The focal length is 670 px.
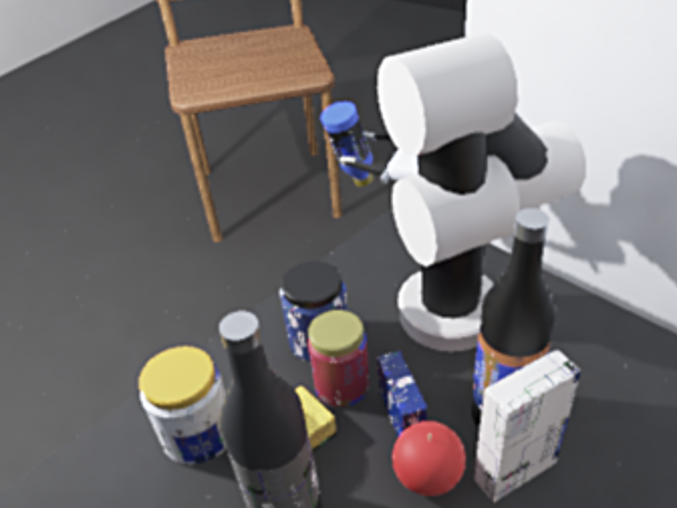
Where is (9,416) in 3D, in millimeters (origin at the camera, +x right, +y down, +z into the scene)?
(-782, 388, 1622)

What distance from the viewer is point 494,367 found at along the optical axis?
0.695m

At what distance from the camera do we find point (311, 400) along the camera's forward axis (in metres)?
0.793

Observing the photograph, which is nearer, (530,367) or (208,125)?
(530,367)

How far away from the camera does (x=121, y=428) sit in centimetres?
82.8

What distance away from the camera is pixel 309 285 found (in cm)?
82.9

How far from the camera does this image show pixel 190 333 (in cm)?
178.2

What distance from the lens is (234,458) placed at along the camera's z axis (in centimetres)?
60.1

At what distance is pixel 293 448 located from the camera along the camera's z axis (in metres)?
0.594

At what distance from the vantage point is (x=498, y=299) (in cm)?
65.2

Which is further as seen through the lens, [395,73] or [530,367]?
[395,73]

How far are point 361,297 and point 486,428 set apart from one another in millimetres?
352

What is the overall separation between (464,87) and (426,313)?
1.052 ft

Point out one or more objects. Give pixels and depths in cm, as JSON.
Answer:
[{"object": "box", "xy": [524, 424], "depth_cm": 63.5}, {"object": "bottle", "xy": [514, 311], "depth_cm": 64.2}, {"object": "jar", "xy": [309, 301], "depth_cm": 80.8}]

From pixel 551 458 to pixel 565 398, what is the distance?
11.3 cm

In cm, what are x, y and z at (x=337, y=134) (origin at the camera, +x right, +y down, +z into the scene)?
(0.0, -18.3, 103.3)

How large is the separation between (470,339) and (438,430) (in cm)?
18.6

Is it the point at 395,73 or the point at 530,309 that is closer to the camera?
the point at 530,309
